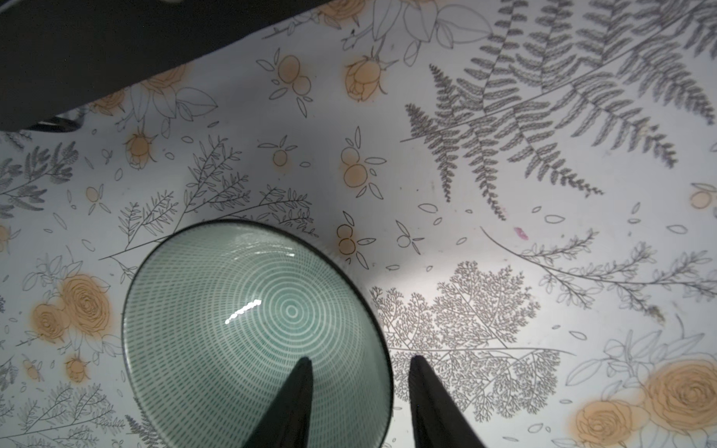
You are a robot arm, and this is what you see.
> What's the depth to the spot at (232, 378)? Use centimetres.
13.9 centimetres
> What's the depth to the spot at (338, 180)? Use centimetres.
13.9 centimetres
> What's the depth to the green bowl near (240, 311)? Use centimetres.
14.6 centimetres
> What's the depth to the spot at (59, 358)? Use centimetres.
20.0 centimetres
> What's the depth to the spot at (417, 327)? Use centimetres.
14.8 centimetres
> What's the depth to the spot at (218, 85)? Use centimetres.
14.0 centimetres
